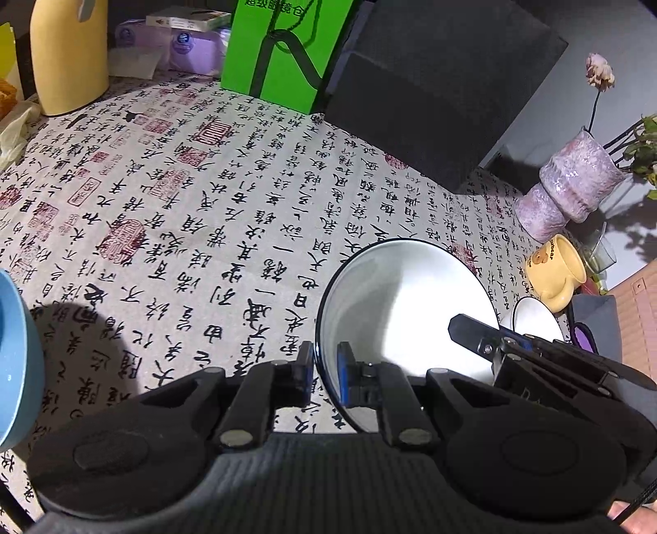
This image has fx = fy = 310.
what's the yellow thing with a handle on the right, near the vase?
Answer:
a mug
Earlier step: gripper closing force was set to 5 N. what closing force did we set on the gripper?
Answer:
The gripper closing force was set to 5 N.
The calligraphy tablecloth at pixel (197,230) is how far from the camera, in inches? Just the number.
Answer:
11.9
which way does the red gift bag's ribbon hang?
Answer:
the bag is green, not red; its ribbon hangs down the front
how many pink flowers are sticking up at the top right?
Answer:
one
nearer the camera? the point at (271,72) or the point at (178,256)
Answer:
point at (178,256)
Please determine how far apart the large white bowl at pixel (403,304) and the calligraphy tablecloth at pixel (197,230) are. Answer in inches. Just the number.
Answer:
8.8
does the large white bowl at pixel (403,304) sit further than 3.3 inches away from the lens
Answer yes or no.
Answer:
yes
